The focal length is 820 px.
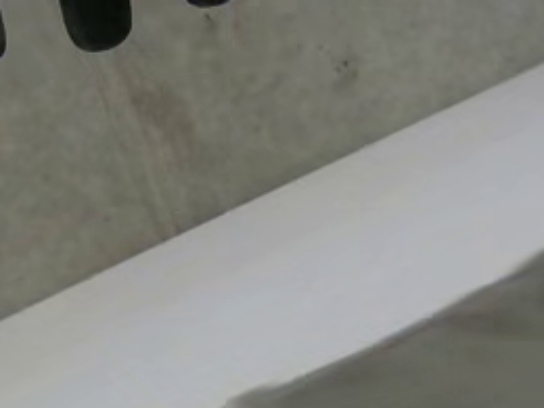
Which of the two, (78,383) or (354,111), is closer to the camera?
(78,383)

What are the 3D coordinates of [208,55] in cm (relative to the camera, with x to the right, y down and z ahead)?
(-5.4, -12.2, 70.7)

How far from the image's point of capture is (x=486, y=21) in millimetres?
845

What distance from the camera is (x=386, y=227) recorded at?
0.53 m

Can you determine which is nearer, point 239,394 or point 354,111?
point 239,394

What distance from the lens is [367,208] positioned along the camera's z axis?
0.58 metres

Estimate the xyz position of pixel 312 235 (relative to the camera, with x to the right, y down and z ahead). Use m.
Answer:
(0.027, 0.023, 0.568)

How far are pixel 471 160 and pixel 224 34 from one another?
0.23 meters

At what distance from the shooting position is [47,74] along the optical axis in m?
0.65

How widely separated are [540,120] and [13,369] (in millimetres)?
436

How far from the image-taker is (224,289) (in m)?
0.52

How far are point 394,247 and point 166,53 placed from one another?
0.29 meters

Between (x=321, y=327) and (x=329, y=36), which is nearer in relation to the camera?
(x=321, y=327)

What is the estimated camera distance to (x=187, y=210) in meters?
0.71

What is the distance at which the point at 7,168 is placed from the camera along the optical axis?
633 mm

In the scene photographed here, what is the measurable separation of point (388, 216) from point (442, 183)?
5.9 centimetres

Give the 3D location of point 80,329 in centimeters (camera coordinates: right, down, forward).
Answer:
(-12.9, 8.5, 54.2)

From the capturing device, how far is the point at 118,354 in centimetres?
47.5

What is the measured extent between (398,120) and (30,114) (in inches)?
13.64

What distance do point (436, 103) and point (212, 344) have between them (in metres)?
0.46

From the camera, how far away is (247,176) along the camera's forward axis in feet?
2.40
